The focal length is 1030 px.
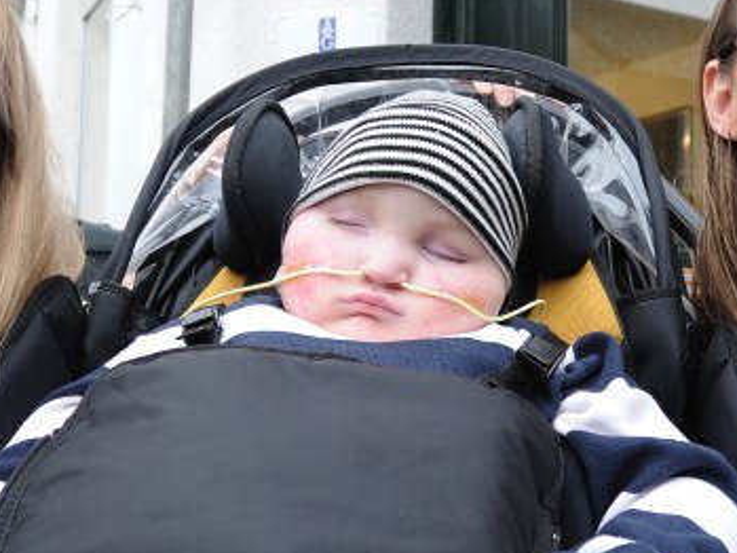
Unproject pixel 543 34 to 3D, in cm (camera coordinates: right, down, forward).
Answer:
(76, -106, 462)

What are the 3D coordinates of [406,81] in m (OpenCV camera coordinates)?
(0.07, -0.39, 2.08)

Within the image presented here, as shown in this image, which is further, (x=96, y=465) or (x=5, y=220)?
(x=5, y=220)

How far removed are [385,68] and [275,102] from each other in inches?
10.6

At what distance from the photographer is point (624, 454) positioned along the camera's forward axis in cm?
138

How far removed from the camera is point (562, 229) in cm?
173

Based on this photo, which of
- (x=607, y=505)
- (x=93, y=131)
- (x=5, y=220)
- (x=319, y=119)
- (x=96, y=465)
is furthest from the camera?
(x=93, y=131)

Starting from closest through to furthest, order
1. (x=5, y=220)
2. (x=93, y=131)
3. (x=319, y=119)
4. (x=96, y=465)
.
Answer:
(x=96, y=465)
(x=5, y=220)
(x=319, y=119)
(x=93, y=131)

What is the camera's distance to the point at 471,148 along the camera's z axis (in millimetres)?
1674

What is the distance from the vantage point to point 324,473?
3.69ft

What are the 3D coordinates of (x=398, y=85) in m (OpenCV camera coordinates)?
(0.06, -0.38, 2.07)

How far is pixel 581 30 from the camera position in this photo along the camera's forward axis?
4664 millimetres

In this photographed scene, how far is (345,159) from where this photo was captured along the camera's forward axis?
173 cm

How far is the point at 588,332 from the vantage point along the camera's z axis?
1.67 metres

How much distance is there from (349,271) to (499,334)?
249 millimetres

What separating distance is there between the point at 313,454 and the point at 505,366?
43 centimetres

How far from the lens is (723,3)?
1.72 m

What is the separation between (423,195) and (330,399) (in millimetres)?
514

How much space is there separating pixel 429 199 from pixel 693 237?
0.59 m

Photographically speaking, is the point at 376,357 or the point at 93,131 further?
the point at 93,131

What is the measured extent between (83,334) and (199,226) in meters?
0.40

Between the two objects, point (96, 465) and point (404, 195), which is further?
point (404, 195)

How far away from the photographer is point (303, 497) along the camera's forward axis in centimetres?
110
